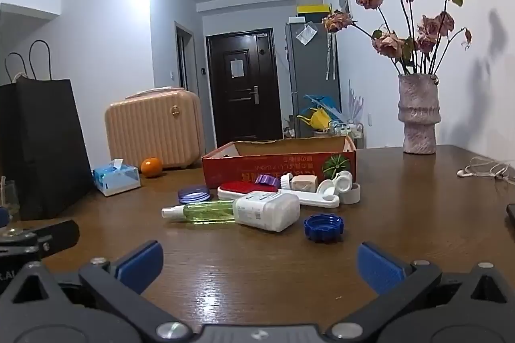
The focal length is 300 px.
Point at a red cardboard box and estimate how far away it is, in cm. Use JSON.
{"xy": [321, 157], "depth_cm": 59.7}
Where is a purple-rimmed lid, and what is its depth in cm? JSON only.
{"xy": [192, 194], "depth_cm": 60.5}
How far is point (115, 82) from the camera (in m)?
2.965
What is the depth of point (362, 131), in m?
2.351
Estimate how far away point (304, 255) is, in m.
0.353
